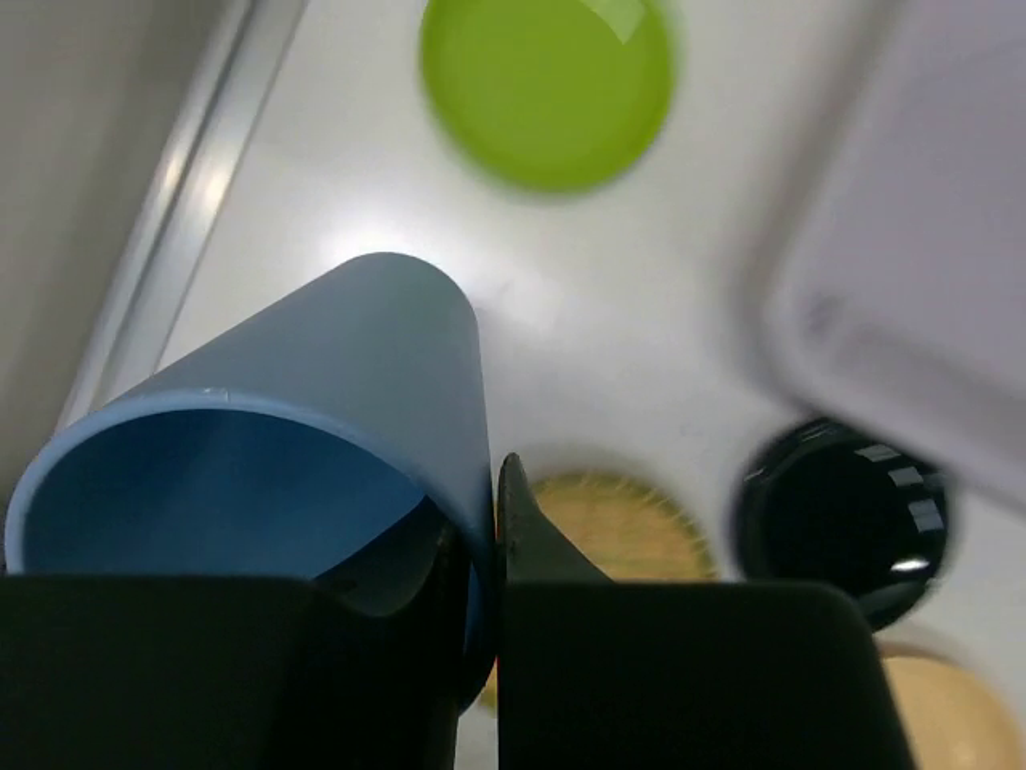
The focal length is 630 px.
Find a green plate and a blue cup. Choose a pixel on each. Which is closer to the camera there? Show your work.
Green plate: at (550, 89), depth ~ 36.6 cm
Blue cup: at (265, 456), depth ~ 17.0 cm
Compare the depths: 17.0 < 36.6
Closer: blue cup
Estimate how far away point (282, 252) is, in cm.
37.8
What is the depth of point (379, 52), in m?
0.366
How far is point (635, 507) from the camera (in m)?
0.391
